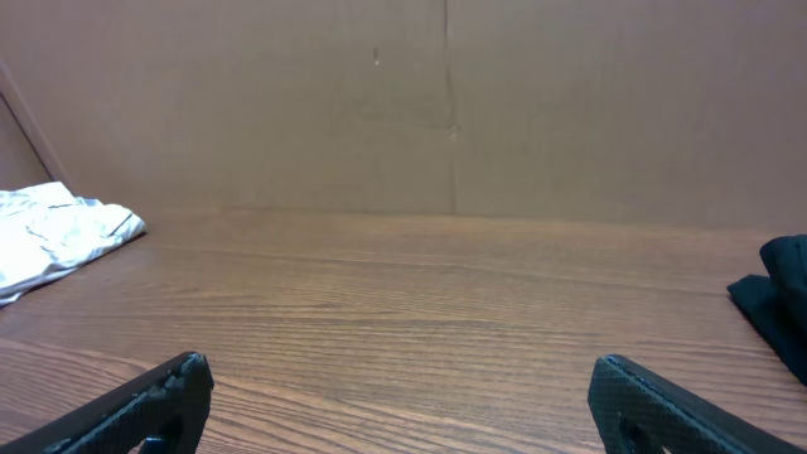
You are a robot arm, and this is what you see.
[INFO] the dark cloth at (x=769, y=298) lateral position vs fingertips: 33.3 cm right
[INFO] tool tip to the dark cloth at (x=769, y=298) along axis: 23.6 cm
